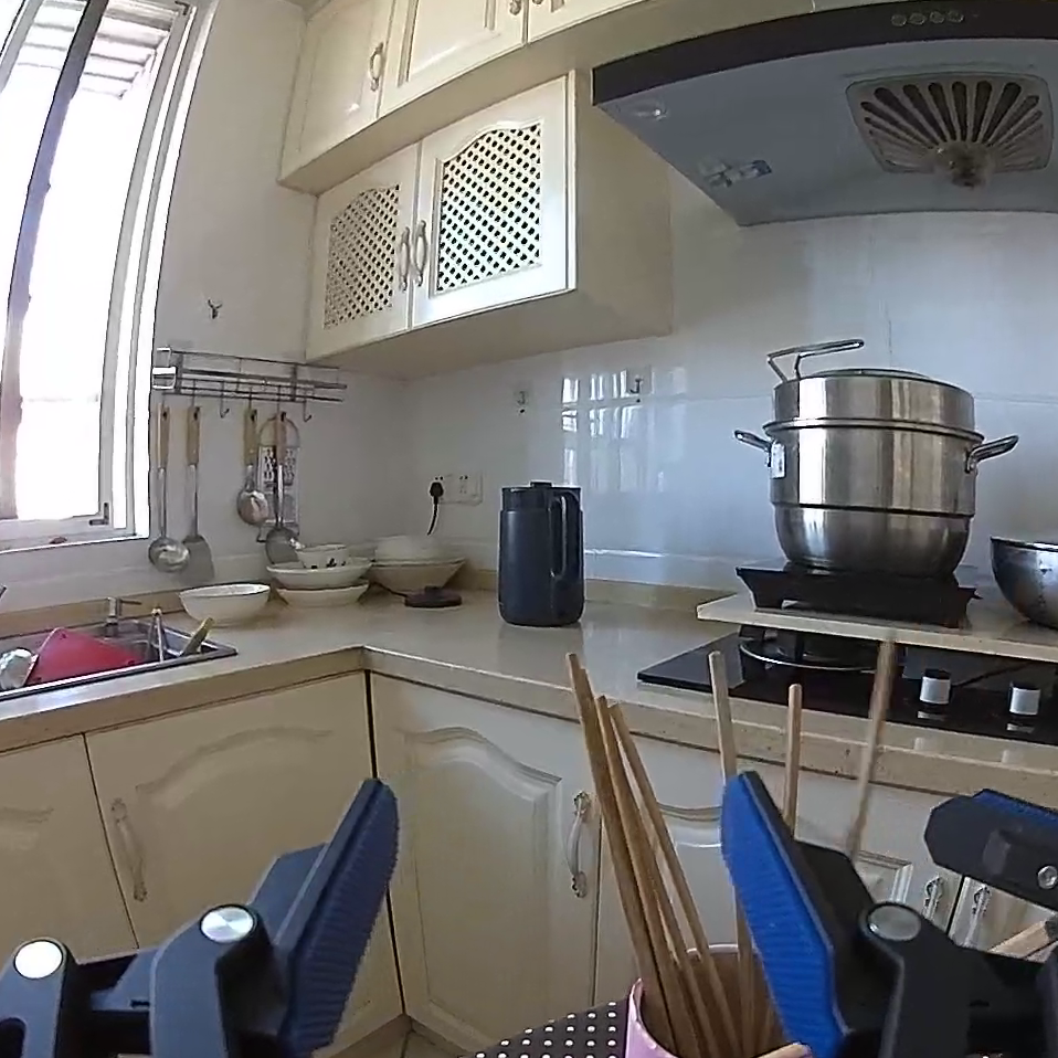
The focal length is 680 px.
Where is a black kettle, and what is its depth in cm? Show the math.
Location: (540, 519)
Edge pixels: (499, 553), (582, 553)
Apparent size = 582 - 499 = 83 px
Real size ≈ 13.6 cm
Distance from the camera = focal length * real size / apparent size = 680 * 13.6 / 83 = 111.4 cm
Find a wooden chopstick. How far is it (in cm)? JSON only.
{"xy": [712, 987], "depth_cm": 24.1}
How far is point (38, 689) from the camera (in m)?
0.65
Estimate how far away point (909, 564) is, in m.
0.73
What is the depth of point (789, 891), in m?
0.09
